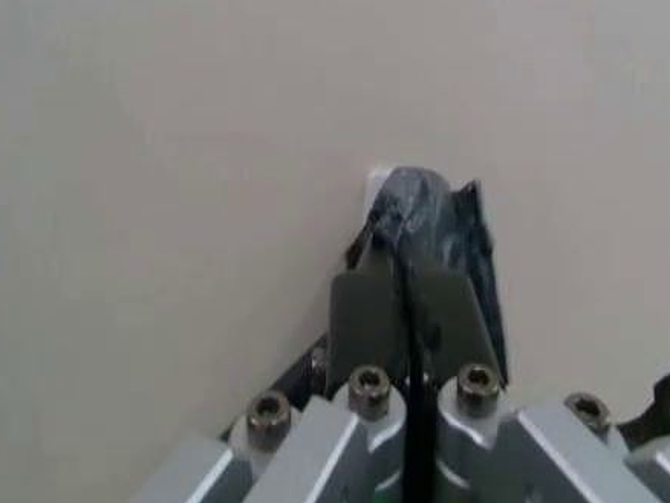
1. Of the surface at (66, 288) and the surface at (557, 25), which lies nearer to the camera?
I'd say the surface at (66, 288).
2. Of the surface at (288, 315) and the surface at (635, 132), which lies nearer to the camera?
I'd say the surface at (288, 315).
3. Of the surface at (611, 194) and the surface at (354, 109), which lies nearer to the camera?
I'd say the surface at (354, 109).
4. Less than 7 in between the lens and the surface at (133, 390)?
Nope.
